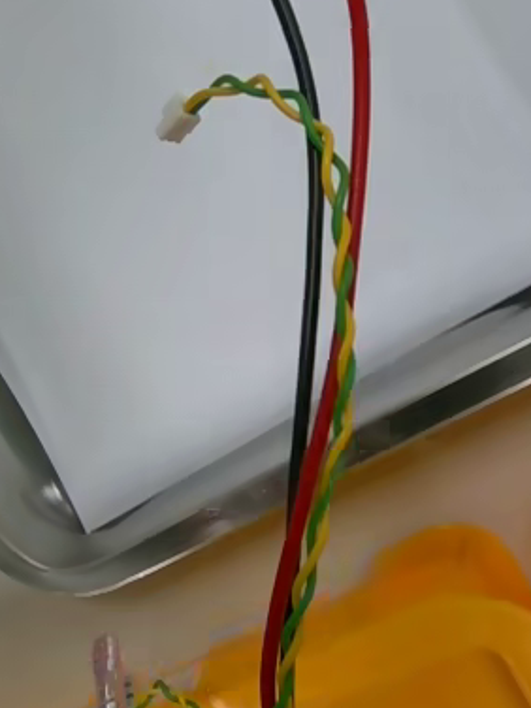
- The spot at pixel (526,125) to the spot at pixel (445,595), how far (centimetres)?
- 13.4 cm
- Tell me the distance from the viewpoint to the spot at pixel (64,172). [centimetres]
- 24.6 cm
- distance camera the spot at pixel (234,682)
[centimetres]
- 20.6 cm
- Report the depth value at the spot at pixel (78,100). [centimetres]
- 24.1 cm
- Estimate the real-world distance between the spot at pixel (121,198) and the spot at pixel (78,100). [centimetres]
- 3.2 cm
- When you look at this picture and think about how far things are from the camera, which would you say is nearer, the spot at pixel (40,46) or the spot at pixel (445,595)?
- the spot at pixel (445,595)
